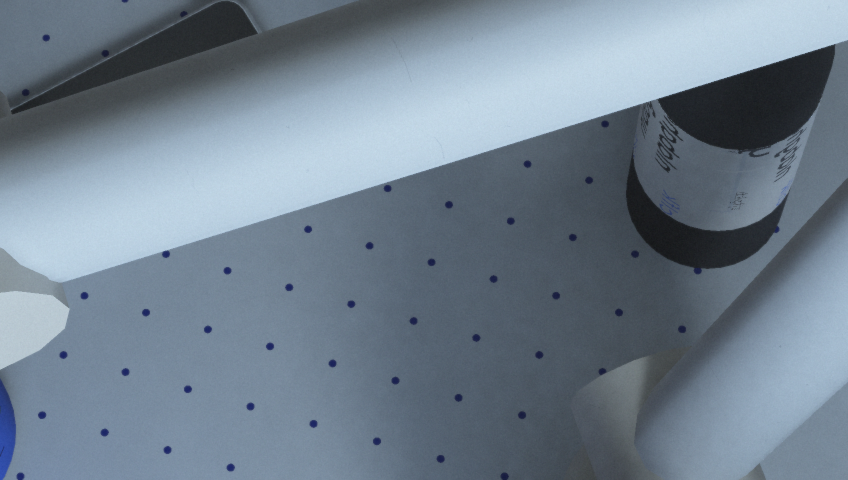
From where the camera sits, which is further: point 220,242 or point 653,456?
point 220,242

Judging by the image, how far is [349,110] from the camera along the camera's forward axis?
56.3cm

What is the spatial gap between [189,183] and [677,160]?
352mm

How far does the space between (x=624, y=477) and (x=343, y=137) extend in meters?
0.301

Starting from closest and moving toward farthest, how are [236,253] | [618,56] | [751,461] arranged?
[618,56], [751,461], [236,253]

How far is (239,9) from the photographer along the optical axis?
3.315ft

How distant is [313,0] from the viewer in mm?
1021

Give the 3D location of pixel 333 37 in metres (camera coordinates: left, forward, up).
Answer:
(0.020, 0.568, 0.044)

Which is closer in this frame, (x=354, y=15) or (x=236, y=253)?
(x=354, y=15)

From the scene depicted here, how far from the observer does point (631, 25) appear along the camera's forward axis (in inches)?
21.50

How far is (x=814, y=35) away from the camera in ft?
1.793

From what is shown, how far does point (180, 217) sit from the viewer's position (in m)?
0.581

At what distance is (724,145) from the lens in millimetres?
870

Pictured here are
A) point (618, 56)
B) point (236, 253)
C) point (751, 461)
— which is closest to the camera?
point (618, 56)

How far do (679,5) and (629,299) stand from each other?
439 millimetres

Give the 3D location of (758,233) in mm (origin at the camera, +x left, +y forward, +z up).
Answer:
(-124, 960, 2)

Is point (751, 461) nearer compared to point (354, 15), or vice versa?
point (354, 15)

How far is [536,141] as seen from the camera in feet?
3.277

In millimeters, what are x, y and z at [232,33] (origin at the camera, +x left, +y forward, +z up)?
(74, 1007, 80)

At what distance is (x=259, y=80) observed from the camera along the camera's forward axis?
57.0cm

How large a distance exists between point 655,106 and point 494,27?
337mm

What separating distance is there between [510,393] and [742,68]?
41.8 cm

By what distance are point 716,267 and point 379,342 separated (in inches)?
5.13
